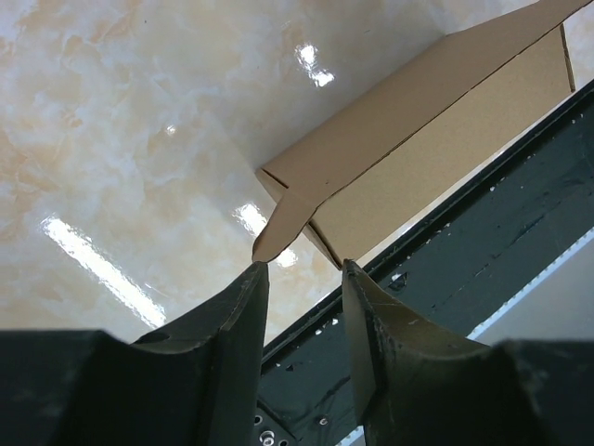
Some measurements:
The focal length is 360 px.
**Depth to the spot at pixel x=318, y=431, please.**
13.2 inches

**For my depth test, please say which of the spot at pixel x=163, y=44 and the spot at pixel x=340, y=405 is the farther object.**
the spot at pixel x=340, y=405

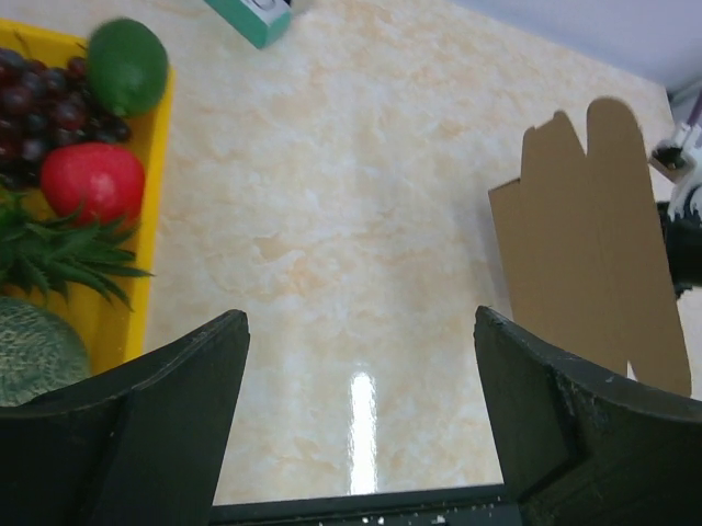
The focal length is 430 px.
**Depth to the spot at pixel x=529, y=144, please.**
15.6 inches

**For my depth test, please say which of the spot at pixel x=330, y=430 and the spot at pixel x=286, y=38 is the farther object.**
the spot at pixel x=286, y=38

